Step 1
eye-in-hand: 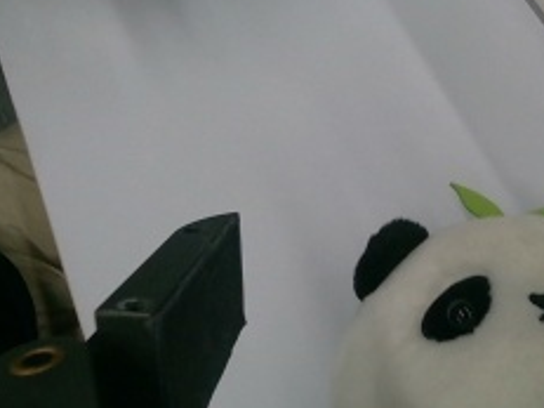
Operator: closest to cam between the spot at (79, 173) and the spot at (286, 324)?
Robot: The spot at (286, 324).
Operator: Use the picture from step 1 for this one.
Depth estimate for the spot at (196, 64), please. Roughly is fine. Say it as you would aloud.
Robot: Thirty-three centimetres.
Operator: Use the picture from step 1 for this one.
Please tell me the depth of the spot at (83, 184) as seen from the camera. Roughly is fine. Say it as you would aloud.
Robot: Thirty-one centimetres.
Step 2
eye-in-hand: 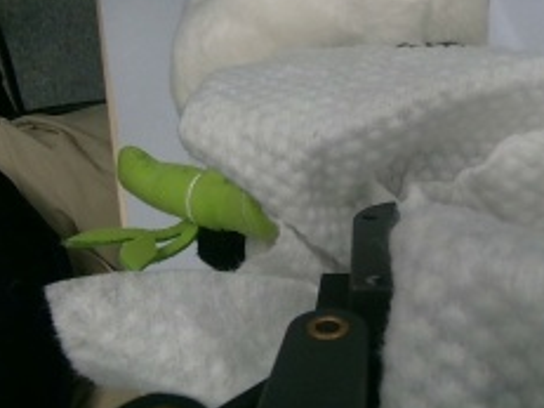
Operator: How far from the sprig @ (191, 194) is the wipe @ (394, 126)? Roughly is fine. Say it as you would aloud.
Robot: Eight centimetres.
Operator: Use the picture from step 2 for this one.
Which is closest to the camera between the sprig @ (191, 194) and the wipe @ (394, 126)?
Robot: The wipe.
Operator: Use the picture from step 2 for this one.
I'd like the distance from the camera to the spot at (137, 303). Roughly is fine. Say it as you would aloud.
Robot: Eleven centimetres.
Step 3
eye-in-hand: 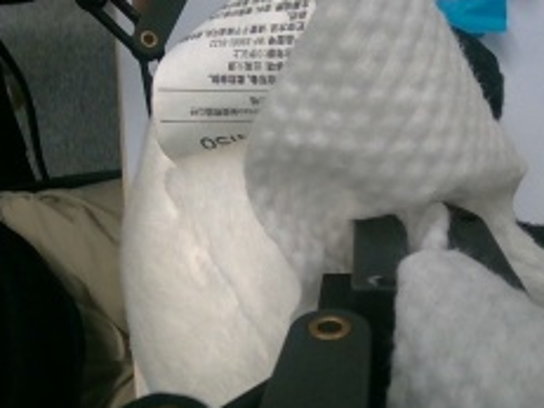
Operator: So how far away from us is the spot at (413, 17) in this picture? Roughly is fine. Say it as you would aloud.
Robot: Nine centimetres.
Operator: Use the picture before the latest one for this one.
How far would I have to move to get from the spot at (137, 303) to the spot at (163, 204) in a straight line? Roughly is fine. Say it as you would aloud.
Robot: Seven centimetres.
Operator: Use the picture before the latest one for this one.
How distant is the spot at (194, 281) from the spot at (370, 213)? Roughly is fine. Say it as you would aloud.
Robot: Four centimetres.
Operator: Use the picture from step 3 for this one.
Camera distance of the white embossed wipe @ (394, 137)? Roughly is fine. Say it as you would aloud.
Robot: Nine centimetres.
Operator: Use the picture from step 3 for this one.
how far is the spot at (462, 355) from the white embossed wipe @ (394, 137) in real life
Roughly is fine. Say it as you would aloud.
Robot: Four centimetres.
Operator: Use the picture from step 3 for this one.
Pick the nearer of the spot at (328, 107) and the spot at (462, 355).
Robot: The spot at (462, 355).
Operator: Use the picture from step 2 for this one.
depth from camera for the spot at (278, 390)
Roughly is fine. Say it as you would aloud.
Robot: Six centimetres.
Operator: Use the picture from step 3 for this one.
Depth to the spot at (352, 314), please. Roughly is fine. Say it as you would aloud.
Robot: Seven centimetres.
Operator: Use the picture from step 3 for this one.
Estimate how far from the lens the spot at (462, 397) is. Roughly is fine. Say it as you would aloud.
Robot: Six centimetres.
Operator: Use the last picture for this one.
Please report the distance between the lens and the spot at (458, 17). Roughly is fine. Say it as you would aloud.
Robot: Thirty-eight centimetres.
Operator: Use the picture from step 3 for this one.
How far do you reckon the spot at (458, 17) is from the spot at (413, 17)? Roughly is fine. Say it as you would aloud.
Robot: Thirty-three centimetres.
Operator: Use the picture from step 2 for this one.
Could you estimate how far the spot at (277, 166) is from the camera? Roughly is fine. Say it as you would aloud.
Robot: Eleven centimetres.
